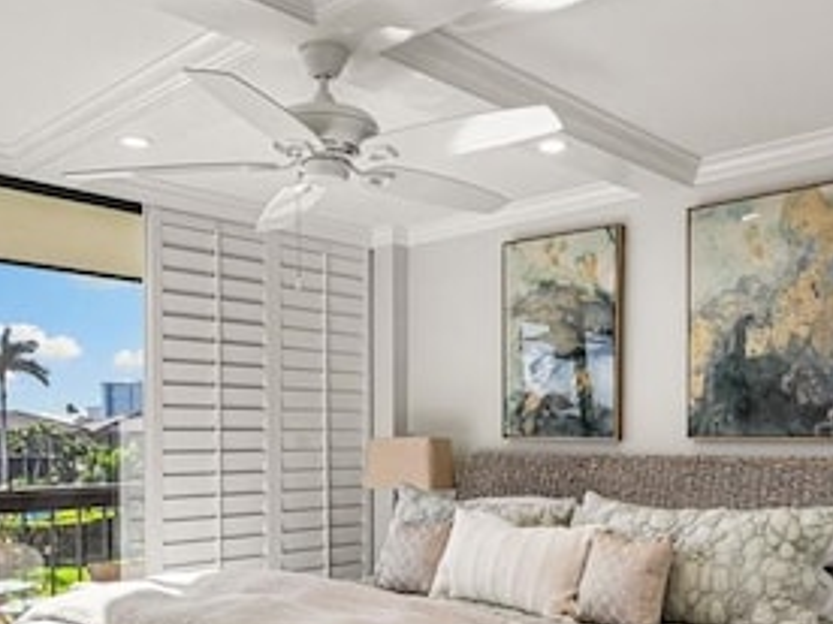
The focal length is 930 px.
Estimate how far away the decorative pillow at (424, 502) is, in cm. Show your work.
Endpoints: (393, 504), (454, 507)
True size ≈ 27.5 cm
Apparent size = √((454 - 393)² + (507 - 504)²) = 61 px
Distance from the camera = focal length × true size / apparent size = 930 × 27.5 / 61 = 419.3 cm
